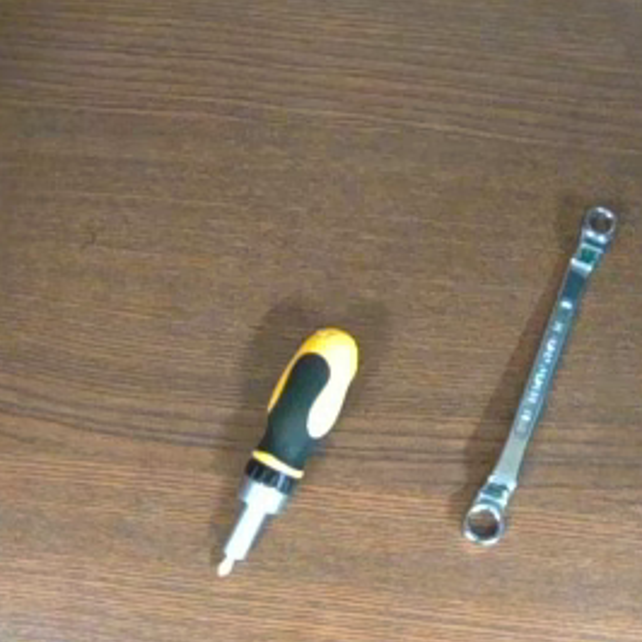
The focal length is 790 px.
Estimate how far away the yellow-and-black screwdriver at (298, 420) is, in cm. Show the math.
True span ~ 10.9 cm
Endpoints: (243, 558), (335, 330)
Span in the image = sqrt((335 - 243)**2 + (558 - 330)**2) = 246 px
Distance = focal length * true span / span in the image = 790 * 10.9 / 246 = 35.0 cm
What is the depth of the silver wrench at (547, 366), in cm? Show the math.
True span ~ 16.7 cm
Endpoints: (478, 541), (609, 211)
Span in the image = sqrt((609 - 478)**2 + (541 - 211)**2) = 355 px
Distance = focal length * true span / span in the image = 790 * 16.7 / 355 = 37.2 cm
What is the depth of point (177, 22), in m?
0.399
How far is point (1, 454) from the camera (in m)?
0.367
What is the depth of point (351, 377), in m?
0.347
